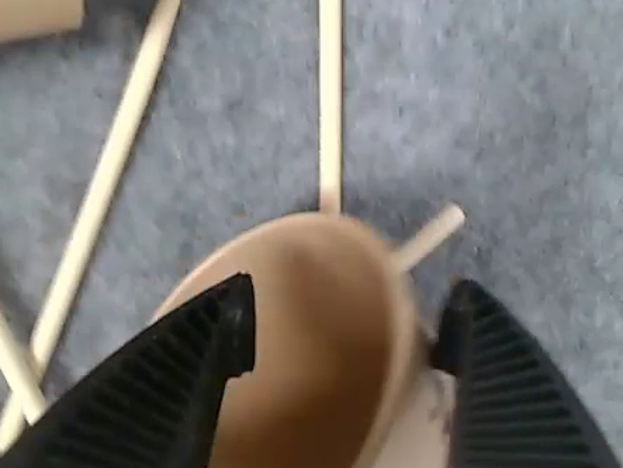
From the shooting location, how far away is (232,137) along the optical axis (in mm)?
170

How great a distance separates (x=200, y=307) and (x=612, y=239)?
0.153m

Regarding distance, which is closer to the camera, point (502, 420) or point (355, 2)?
point (502, 420)

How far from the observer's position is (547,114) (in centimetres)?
19.5

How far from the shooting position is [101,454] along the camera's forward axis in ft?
0.280

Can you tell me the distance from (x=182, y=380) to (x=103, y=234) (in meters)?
0.078

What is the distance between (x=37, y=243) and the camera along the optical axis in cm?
16.2

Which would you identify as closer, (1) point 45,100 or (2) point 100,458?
(2) point 100,458

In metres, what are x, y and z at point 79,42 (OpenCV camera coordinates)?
(-0.057, -0.047, 0.153)

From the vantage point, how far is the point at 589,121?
0.657ft

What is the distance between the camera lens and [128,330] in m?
0.174

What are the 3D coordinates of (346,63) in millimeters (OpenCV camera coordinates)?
(10, -47, 174)

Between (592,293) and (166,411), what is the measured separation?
6.58 inches

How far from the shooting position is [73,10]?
12.0cm

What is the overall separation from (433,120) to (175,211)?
79 millimetres

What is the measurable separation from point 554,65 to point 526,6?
20mm

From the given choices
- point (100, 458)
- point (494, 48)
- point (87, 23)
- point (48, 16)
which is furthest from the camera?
point (494, 48)

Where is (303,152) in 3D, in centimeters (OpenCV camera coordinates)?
(-0.2, -2.3, 17.7)

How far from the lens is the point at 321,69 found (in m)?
0.169

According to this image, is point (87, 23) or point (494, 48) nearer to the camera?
point (87, 23)

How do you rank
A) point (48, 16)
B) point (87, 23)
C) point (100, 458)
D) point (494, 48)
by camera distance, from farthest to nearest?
1. point (494, 48)
2. point (87, 23)
3. point (48, 16)
4. point (100, 458)

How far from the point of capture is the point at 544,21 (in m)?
0.188

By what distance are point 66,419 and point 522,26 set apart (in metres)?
0.161
